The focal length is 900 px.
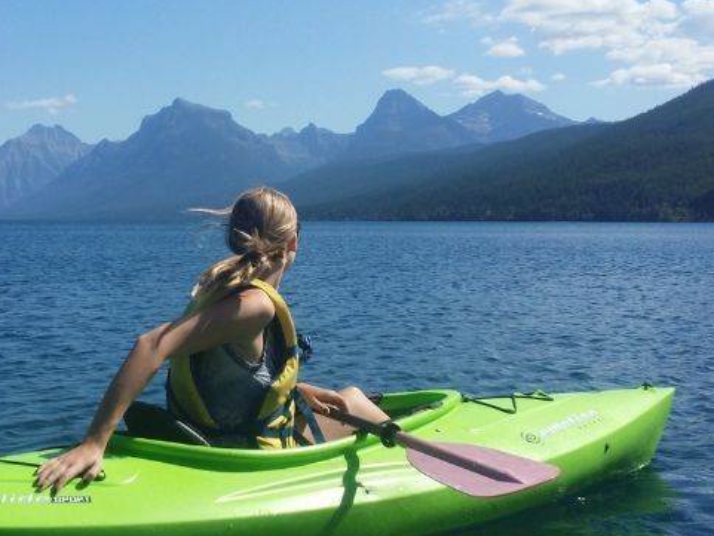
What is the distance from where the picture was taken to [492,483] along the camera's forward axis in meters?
7.55

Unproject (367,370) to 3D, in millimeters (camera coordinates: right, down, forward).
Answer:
(175, 1950, 17283)

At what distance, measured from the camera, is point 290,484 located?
704 centimetres

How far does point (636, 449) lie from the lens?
34.6 feet

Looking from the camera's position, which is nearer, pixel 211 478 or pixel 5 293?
pixel 211 478

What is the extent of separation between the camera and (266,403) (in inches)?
270

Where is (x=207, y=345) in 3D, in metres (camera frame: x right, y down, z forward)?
(-1.00, 0.52, 5.97)

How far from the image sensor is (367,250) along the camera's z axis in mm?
78918

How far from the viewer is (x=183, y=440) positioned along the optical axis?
22.8 ft

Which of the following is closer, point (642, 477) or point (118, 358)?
point (642, 477)

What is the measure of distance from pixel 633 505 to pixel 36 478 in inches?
245

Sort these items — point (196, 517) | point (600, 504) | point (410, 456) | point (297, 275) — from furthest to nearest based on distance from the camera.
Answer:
point (297, 275), point (600, 504), point (410, 456), point (196, 517)

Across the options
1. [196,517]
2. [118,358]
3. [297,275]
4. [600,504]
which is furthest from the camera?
[297,275]

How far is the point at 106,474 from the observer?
650 centimetres

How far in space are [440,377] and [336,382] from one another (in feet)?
6.54

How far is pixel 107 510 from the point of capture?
6214 mm

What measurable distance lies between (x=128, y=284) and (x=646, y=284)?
71.8 ft

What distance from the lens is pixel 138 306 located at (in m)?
28.8

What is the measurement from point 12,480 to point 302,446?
2366mm

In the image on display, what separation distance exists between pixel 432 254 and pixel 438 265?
1420 cm

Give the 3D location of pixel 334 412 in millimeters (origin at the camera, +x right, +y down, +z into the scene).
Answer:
(-196, 1228, 7705)

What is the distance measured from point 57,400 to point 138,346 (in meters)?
8.89

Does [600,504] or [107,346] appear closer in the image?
[600,504]
